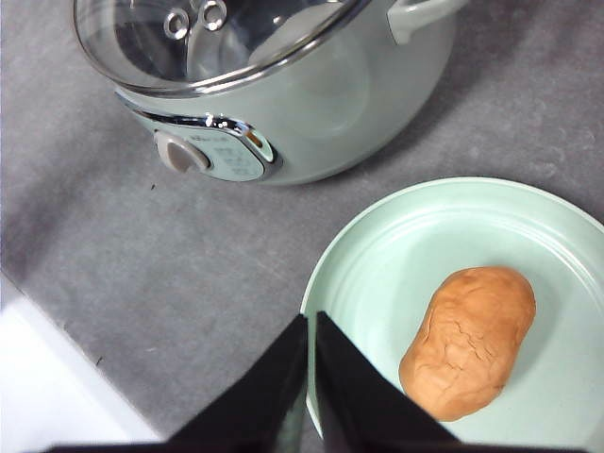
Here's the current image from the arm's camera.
[request] Guess how far the spot at (523, 347) is from the lens.
[reply] 25.3 cm, roughly.
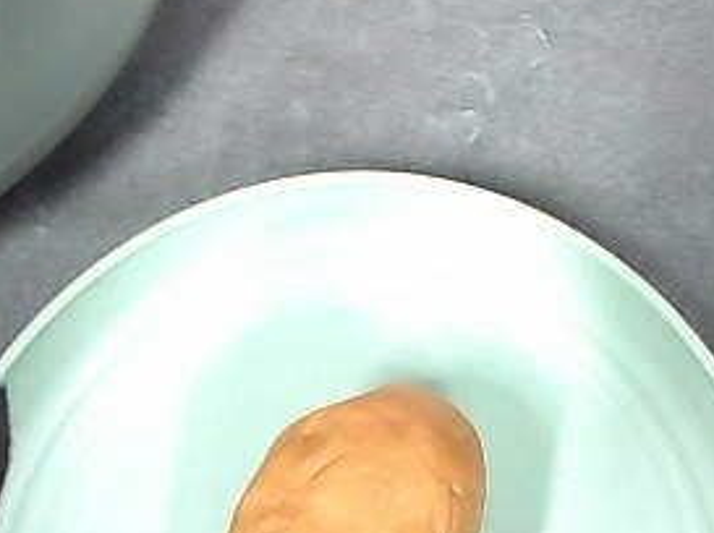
[request] Guess how far the spot at (236, 71) is from the lens.
[reply] 34.3 cm, roughly.
